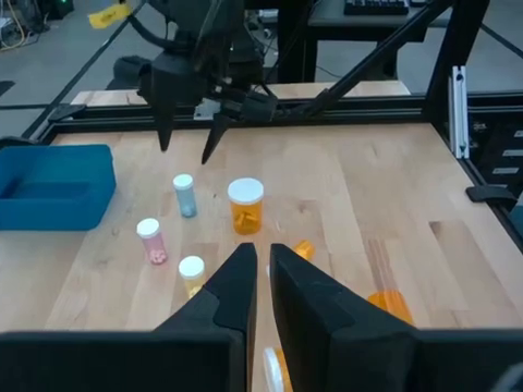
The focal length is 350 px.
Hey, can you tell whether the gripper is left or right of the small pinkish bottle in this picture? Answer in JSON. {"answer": "right"}
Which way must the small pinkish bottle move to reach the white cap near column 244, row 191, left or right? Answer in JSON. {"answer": "right"}
